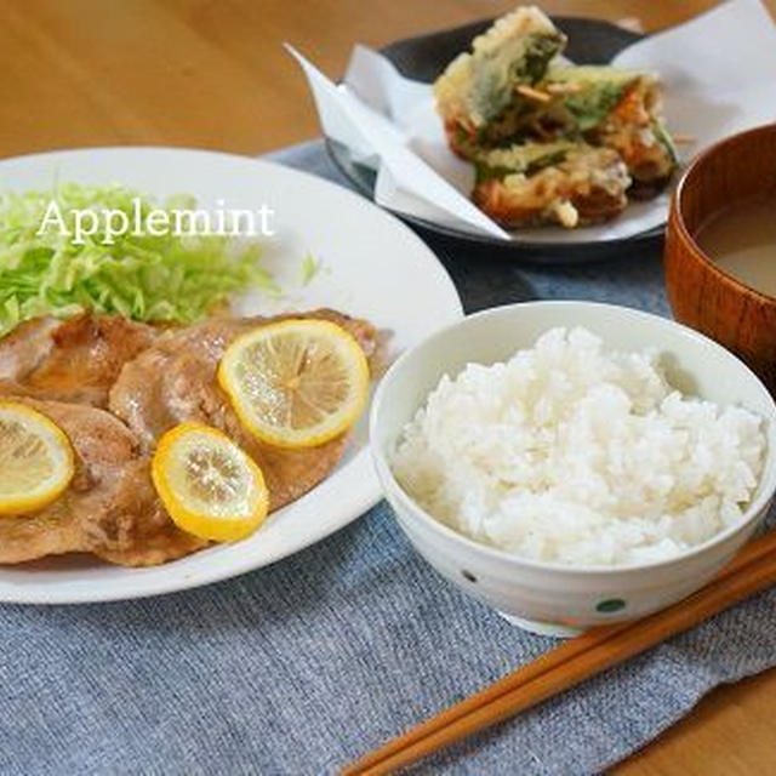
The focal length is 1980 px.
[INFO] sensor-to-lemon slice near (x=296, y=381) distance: 0.636 m
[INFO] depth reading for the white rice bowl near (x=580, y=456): 0.559 m
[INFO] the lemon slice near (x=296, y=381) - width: 0.048 m
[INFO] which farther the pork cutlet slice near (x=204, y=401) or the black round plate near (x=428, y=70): the black round plate
